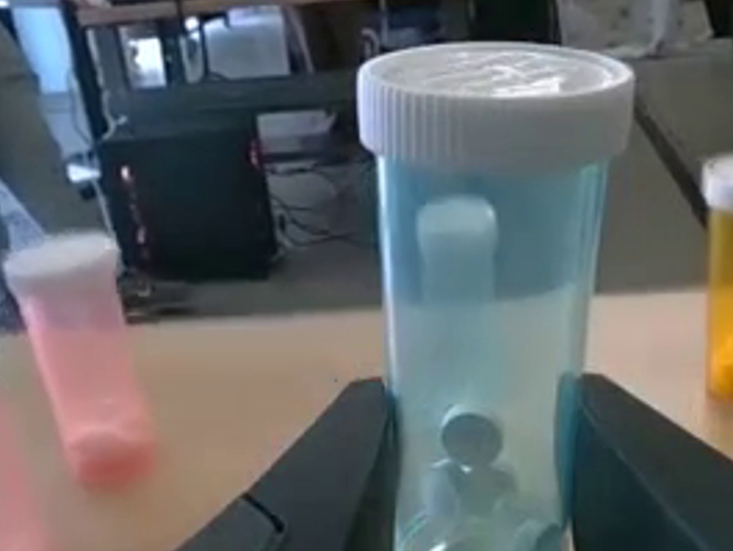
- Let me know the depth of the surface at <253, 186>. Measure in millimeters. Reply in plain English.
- I'd say 2902 mm.
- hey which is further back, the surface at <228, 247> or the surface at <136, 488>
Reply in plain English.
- That would be the surface at <228, 247>.
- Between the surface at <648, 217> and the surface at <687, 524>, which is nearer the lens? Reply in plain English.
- The surface at <687, 524>.
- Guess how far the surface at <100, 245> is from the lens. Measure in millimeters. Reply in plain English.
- That's 230 mm.
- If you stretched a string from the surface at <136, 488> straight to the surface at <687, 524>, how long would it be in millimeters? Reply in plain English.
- 195 mm or so.
